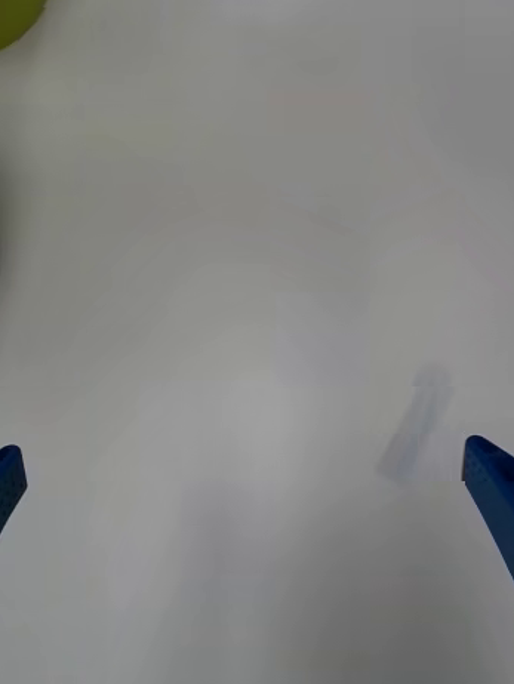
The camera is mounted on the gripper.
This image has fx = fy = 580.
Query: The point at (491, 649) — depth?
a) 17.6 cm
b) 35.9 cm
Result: b
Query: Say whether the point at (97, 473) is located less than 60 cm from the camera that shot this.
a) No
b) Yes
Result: b
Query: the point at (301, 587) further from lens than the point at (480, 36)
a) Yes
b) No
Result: b
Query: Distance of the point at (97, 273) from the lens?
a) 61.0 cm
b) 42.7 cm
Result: b
